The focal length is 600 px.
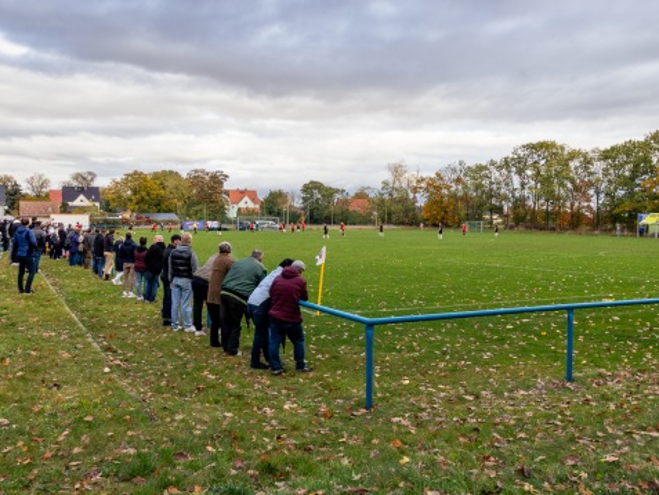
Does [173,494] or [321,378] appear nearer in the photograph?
[173,494]

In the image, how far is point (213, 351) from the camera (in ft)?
36.7

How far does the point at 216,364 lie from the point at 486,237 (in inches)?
2287

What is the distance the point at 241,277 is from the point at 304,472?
5.29 meters

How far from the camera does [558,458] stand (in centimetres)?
552

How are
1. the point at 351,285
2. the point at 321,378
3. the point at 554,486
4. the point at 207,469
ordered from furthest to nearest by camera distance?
1. the point at 351,285
2. the point at 321,378
3. the point at 207,469
4. the point at 554,486

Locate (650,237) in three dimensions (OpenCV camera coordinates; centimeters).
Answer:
(3680, -118, 6698)

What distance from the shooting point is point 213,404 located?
800 centimetres

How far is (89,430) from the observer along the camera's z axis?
6880 mm

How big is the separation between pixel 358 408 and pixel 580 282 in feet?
50.8

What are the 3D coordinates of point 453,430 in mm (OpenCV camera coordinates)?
(1392, 2050, 6634)

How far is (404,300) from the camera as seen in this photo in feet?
55.7

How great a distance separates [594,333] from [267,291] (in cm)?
696

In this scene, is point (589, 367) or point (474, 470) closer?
point (474, 470)

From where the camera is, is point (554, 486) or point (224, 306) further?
point (224, 306)

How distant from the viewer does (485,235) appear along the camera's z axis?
231 ft

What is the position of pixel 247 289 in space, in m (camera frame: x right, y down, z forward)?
(-1.41, 0.74, 10.52)

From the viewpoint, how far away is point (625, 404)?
7236 millimetres

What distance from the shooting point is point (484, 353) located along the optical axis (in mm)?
10661

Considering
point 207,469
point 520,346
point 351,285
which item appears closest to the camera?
point 207,469

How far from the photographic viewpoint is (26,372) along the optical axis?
360 inches

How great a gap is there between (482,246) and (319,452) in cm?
3901

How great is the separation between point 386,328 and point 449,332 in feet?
4.35
